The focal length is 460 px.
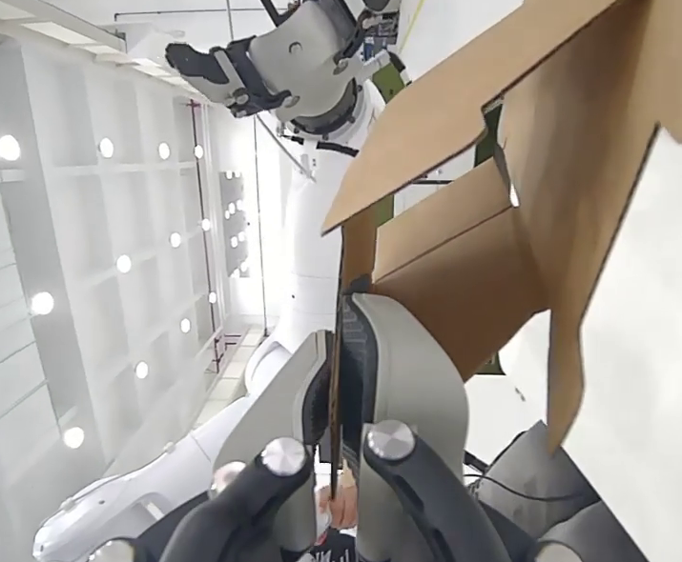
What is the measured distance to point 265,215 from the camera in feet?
20.308

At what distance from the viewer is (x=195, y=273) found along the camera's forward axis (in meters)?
6.409

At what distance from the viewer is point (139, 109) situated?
17.965 ft

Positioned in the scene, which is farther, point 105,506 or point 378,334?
point 105,506

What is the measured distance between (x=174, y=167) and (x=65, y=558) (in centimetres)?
617.6

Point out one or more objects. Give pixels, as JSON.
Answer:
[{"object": "carton", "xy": [524, 160]}]

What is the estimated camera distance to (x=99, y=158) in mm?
4871

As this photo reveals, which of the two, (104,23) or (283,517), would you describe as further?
(104,23)

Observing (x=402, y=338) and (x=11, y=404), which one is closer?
(x=402, y=338)

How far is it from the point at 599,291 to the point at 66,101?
529.4 centimetres

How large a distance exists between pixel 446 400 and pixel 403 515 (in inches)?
1.04

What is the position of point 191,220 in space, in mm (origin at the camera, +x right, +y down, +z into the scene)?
(-2049, -831, 6315)

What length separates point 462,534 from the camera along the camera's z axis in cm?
6.6

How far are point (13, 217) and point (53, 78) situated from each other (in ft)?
4.529

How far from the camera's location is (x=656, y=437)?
0.312 m

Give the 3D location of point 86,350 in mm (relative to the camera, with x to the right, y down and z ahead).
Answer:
(-2618, 691, 4642)

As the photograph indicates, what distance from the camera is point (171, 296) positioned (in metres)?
5.952

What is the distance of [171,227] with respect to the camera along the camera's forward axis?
5.994m
